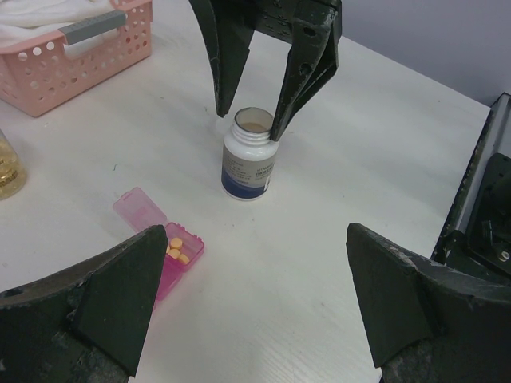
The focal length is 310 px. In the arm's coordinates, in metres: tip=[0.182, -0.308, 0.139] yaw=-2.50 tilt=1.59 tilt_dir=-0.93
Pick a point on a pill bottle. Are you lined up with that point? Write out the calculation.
Pill bottle: pixel (249, 148)
Going straight down, the gripper lands at: (233, 319)
Error right in the image ≈ 0.002 m
Error up in the image ≈ 0.117 m
Image right, in the arm's axes = (cos(yaw), sin(yaw)) = (cos(-2.50), sin(-2.50)) = (-0.801, -0.598)
Image up, in the arm's axes = (-sin(yaw), cos(yaw)) = (0.598, -0.801)
Move = error right × image right + error up × image up = 0.002 × (-0.801, -0.598) + 0.117 × (0.598, -0.801) = (0.068, -0.095) m
Goal = tip + move = (0.182, -0.308) + (0.068, -0.095) = (0.250, -0.403) m
Length of the move = √(0.068² + (-0.095)²) = 0.117 m
Lined up (within 0.02 m)? 0.117 ≥ 0.02, so no
